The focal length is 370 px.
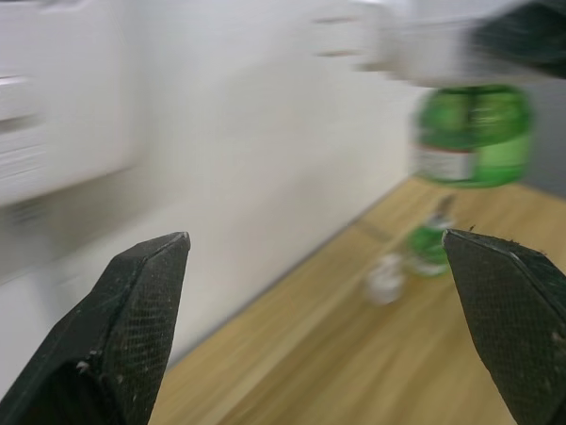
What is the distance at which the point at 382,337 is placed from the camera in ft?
0.930

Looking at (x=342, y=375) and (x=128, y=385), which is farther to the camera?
(x=342, y=375)

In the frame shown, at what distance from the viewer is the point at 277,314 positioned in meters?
0.309

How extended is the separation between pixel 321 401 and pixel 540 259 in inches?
8.00

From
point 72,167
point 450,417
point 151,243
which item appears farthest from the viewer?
point 450,417

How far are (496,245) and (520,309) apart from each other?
17 millimetres

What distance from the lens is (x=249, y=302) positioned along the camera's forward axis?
331 millimetres

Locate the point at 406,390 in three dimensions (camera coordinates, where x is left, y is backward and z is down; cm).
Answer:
(-8.2, -24.6, 11.8)

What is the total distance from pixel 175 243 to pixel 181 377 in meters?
0.205

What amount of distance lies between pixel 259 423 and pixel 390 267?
0.606ft

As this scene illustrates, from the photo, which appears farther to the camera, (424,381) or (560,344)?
(424,381)

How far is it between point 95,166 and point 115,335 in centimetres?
10.7

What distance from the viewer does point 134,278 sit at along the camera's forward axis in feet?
0.230

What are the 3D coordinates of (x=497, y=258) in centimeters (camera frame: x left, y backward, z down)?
(-4.6, -8.0, 1.0)

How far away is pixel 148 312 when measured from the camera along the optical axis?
71mm

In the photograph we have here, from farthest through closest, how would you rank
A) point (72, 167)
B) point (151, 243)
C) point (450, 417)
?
1. point (450, 417)
2. point (72, 167)
3. point (151, 243)

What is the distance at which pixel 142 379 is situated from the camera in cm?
6.7

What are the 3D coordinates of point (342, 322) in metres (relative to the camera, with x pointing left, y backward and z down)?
(-0.047, -0.297, 0.087)

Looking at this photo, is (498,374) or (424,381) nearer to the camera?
(498,374)

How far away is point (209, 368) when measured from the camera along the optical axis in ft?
0.876

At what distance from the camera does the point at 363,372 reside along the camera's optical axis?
0.258m

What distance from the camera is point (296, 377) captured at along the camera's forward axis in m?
0.257

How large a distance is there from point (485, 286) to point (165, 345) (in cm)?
7.0
